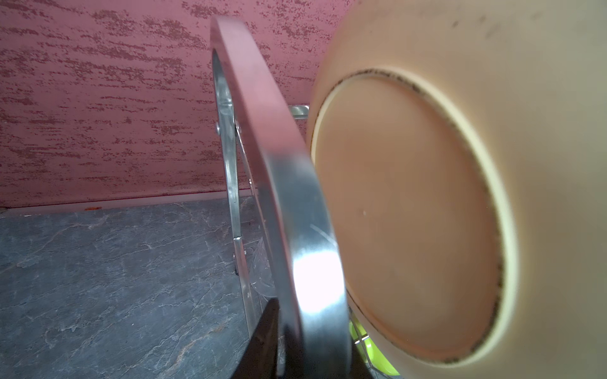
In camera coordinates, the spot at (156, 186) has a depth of 47 cm.
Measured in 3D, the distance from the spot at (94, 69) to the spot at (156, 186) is 24 cm.
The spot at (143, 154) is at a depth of 40 cm.
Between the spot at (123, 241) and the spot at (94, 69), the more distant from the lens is the spot at (123, 241).
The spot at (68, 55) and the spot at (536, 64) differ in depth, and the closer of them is the spot at (536, 64).
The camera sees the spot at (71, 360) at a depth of 30 cm.
